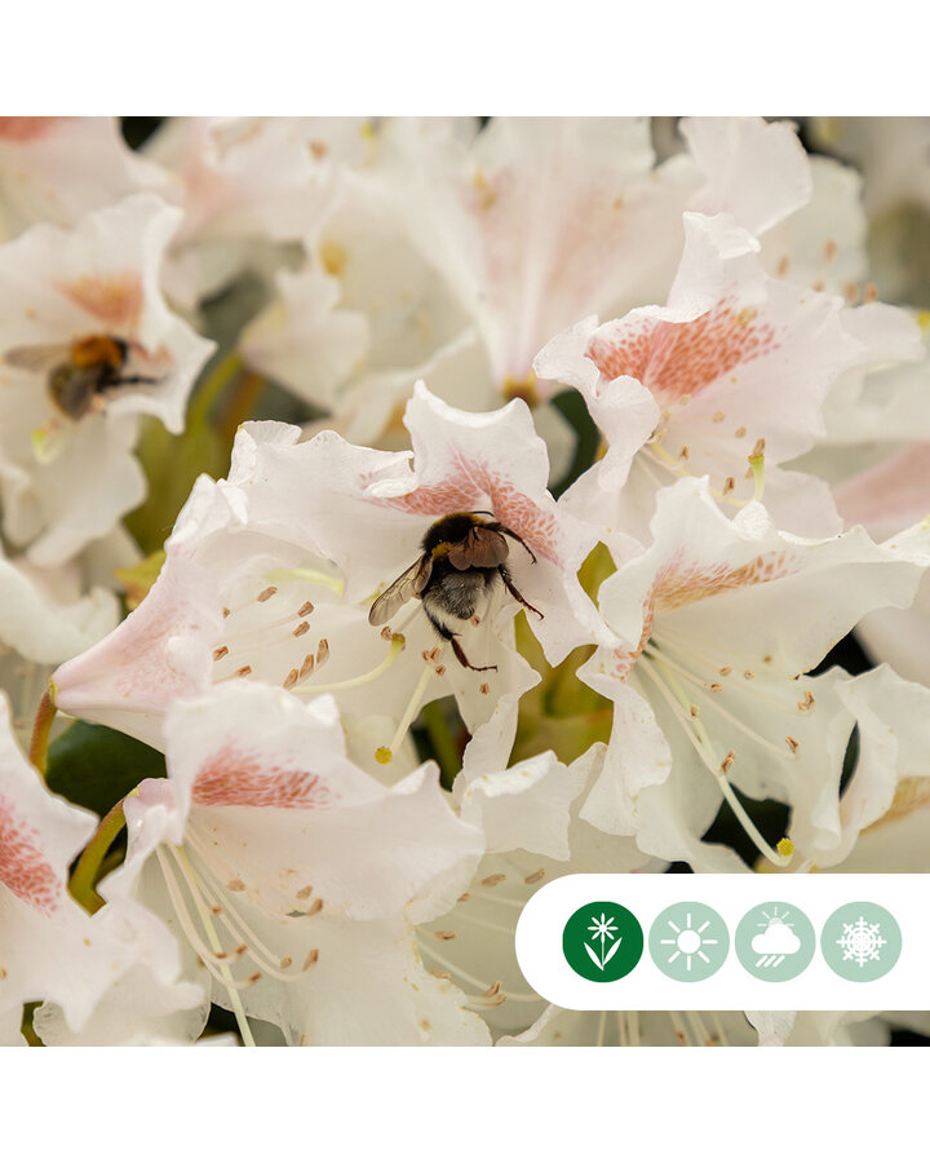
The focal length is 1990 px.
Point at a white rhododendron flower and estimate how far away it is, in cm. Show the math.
Pixel: (337, 570)
Edge pixels: (58, 671), (581, 523)
Apparent size = √((581 − 58)² + (671 − 523)²) = 544 px
True size ≈ 6.1 cm
Depth = focal length × true size ÷ apparent size = 1990 × 6.1 ÷ 544 = 22.3 cm
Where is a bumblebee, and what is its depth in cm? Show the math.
Pixel: (455, 575)
Edge pixels: (372, 624), (510, 529)
Apparent size = √((510 − 372)² + (624 − 529)²) = 168 px
True size ≈ 1.9 cm
Depth = focal length × true size ÷ apparent size = 1990 × 1.9 ÷ 168 = 22.5 cm
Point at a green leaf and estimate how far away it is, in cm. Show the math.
Pixel: (100, 765)
Edge pixels: (48, 766), (164, 764)
Apparent size = √((164 − 48)² + (766 − 764)²) = 116 px
True size ≈ 1.4 cm
Depth = focal length × true size ÷ apparent size = 1990 × 1.4 ÷ 116 = 24.0 cm
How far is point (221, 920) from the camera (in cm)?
23.3
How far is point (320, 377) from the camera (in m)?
0.298
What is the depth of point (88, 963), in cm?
21.2
